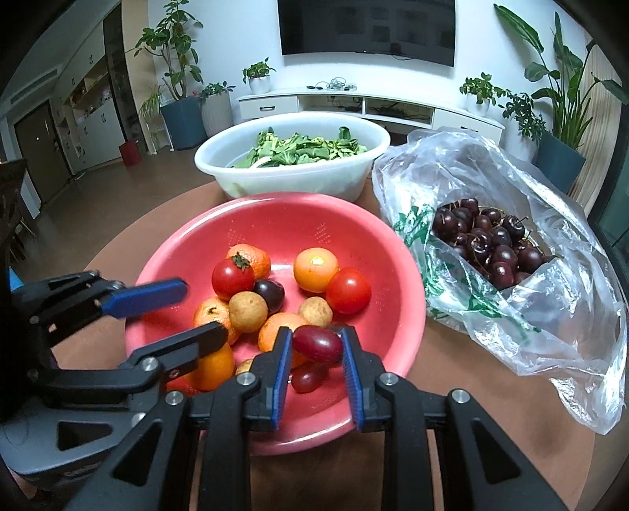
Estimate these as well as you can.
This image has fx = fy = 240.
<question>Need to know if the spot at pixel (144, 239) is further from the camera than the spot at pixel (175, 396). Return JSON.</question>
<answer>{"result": true}</answer>
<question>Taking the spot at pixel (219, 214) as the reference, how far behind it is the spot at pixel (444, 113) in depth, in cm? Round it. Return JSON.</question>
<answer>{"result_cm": 99}</answer>
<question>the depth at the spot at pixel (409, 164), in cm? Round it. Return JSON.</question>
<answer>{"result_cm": 20}</answer>
